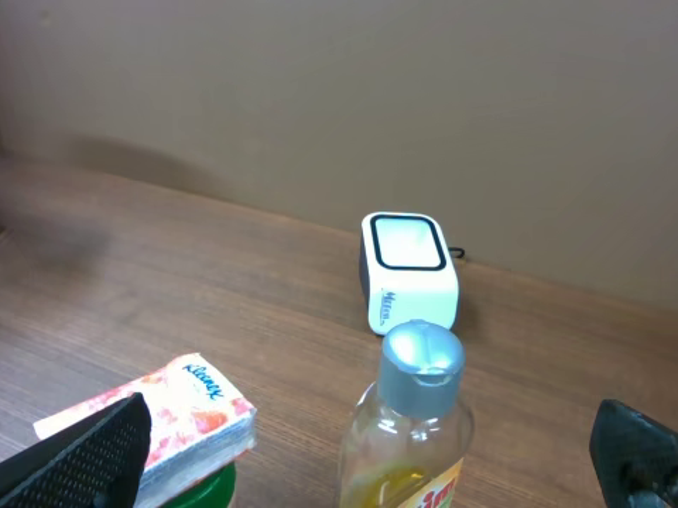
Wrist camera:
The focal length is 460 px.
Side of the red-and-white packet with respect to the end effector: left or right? It's left for the red-and-white packet.
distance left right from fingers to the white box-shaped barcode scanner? 0.034m right, more or less.
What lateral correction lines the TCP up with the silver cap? 0.018m right, more or less.
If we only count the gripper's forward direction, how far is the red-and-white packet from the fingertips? Approximately 0.079m.
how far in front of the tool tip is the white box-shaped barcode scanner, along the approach That'd be 0.324m.
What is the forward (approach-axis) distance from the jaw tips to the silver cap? That'd be 0.061m.
